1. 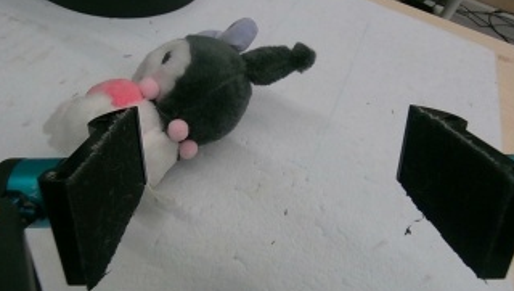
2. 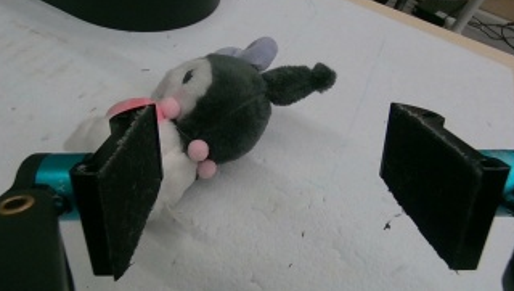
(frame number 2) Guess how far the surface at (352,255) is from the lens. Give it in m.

0.183 metres

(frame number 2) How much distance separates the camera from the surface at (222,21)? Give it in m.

0.306 metres

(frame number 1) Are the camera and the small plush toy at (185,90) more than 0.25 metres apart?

no

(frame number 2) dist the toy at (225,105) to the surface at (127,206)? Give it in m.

0.086 metres

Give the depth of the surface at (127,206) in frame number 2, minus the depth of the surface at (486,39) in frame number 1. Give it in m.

-0.316 metres

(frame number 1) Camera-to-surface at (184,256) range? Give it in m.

0.161 metres

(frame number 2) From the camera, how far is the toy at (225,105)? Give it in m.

0.160 metres

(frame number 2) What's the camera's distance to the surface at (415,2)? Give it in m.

1.978 metres

